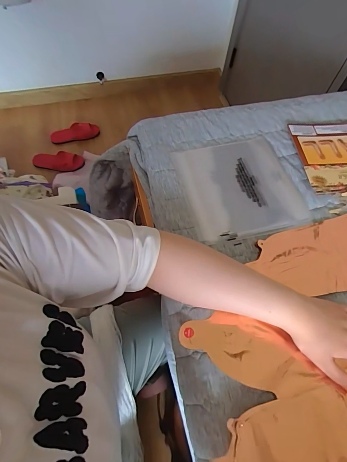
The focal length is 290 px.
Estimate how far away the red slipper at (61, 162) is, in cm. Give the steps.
Edges: (34, 156), (83, 166)
True size parallel to the image plane ≈ 25.2 cm
Size in pixels = √((83 - 34)² + (166 - 156)²) = 50 px
Depth = focal length · true size / size in pixels = 290 · 25.2 / 50 = 146.2 cm
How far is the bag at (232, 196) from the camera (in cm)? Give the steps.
Edges: (191, 216), (299, 191)
True size parallel to the image plane ≈ 20.9 cm
Size in pixels = √((299 - 191)² + (216 - 191)²) = 111 px
Depth = focal length · true size / size in pixels = 290 · 20.9 / 111 = 54.6 cm
